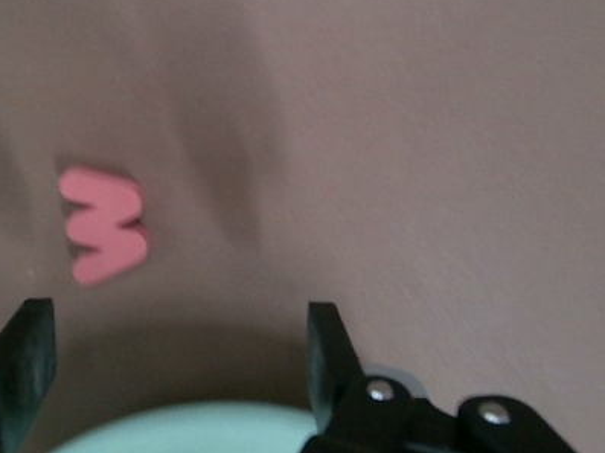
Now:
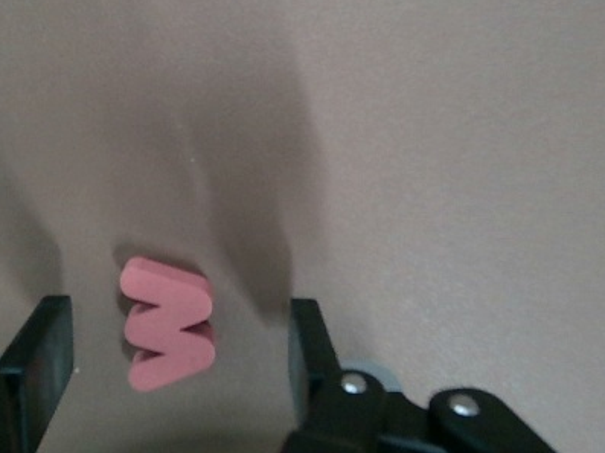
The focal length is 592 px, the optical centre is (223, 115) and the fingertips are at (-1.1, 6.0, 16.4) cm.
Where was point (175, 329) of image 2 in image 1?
[109, 227]
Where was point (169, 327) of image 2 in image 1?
[105, 225]
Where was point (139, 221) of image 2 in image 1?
[78, 137]
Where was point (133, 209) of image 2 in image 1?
[73, 129]
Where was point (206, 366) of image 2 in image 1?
[140, 260]
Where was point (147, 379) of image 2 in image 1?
[87, 273]
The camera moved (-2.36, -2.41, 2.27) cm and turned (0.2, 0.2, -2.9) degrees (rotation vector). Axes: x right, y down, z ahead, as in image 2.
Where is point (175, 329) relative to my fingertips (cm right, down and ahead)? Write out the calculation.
Same point in image 1: (109, 227)
Lens distortion: small
Corrected for the turn = (109, 227) rotated by (-0.2, -0.2, 2.9) degrees = (101, 223)
Disparity in y = 223 − 329 = -106 px
Pixels from centre = 223 − 115 = 108 px
Depth = (focal length × move down − pixels from centre × move ahead) ÷ disparity = (592 × (-2.41) − 108 × 2.27) ÷ (-106) = (-1426.72 − 245.16) ÷ (-106) = -1671.88 ÷ (-106) = 15.8 cm
Right of the camera = (x − centre x) × depth ÷ focal length = (175 − 223) × 15.8 ÷ 592 = -1.3 cm
Down from the camera = (y − centre y) × depth ÷ focal length = (329 − 115) × 15.8 ÷ 592 = 5.7 cm
From the fingertips = (right, down, depth) − fingertips = (-1.3, 5.7, 15.8) − (-1.1, 6.0, 16.4) = (-0.2, -0.3, -0.6) cm
Between the fingers? yes
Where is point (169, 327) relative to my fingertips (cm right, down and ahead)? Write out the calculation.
Same point in image 1: (105, 225)
Lens distortion: small
Corrected for the turn = (105, 225) rotated by (-0.2, -0.2, 2.9) degrees = (97, 221)
Disparity in y = 221 − 327 = -106 px
Pixels from centre = 221 − 115 = 106 px
Depth = (focal length × move down − pixels from centre × move ahead) ÷ disparity = (592 × (-2.41) − 106 × 2.27) ÷ (-106) = (-1426.72 − 240.62) ÷ (-106) = -1667.34 ÷ (-106) = 15.7 cm
Right of the camera = (x − centre x) × depth ÷ focal length = (169 − 223) × 15.7 ÷ 592 = -1.4 cm
Down from the camera = (y − centre y) × depth ÷ focal length = (327 − 115) × 15.7 ÷ 592 = 5.6 cm
From the fingertips = (right, down, depth) − fingertips = (-1.4, 5.6, 15.7) − (-1.1, 6.0, 16.4) = (-0.3, -0.4, -0.7) cm
Between the fingers? yes
